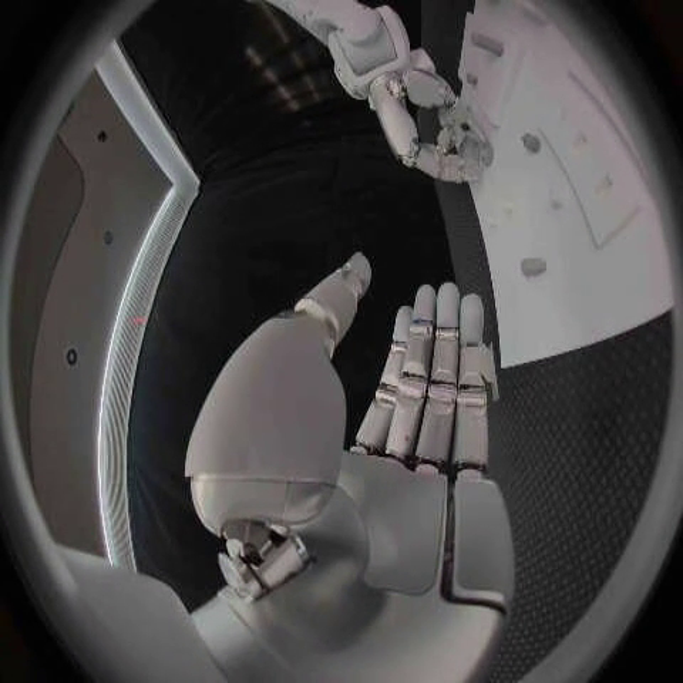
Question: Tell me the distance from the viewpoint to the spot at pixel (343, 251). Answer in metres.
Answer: 0.815 m

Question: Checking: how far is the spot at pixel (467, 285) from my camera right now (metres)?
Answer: 0.332 m

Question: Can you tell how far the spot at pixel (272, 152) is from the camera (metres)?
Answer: 1.167 m

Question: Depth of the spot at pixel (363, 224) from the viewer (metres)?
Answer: 0.835 m

